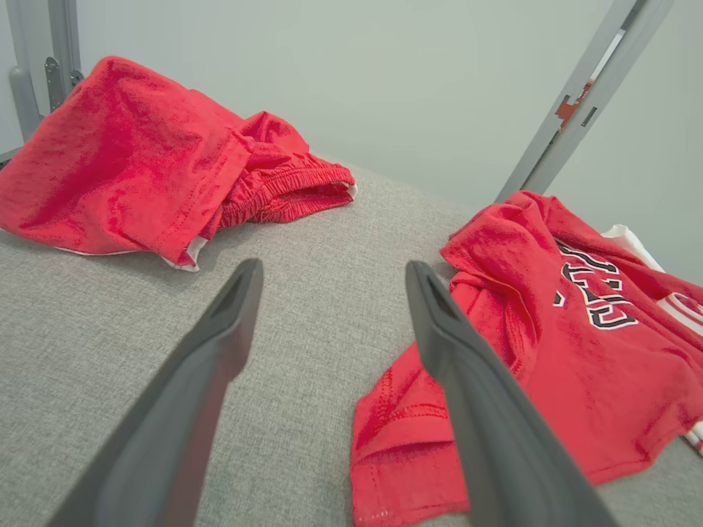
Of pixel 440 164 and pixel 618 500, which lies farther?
pixel 440 164

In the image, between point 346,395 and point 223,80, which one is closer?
point 346,395

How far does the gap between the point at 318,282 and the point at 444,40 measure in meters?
0.564

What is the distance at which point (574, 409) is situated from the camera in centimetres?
23.3

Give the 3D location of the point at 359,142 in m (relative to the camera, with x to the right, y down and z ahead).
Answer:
(0.017, -0.249, 0.731)

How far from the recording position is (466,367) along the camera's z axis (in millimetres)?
75

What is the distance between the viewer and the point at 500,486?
5.9cm

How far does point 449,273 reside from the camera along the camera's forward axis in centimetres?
30.8

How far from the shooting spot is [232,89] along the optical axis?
712 mm

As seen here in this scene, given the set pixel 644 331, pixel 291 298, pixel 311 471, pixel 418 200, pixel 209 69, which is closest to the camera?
pixel 311 471

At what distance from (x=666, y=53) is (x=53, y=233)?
0.842 metres

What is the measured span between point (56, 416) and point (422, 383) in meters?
0.176

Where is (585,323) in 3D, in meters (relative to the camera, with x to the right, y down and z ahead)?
(0.180, 0.046, 0.289)

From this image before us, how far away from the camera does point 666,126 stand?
631mm

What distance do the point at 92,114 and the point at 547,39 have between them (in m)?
0.676

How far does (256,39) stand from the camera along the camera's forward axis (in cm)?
65.2

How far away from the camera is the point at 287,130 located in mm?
362

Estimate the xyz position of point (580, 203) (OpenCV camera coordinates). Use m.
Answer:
(0.450, -0.120, 0.730)

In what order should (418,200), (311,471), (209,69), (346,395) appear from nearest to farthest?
(311,471), (346,395), (418,200), (209,69)

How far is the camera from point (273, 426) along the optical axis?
0.575 feet

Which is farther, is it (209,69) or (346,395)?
(209,69)

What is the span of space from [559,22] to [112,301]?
731mm

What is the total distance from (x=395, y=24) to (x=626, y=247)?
0.499 m
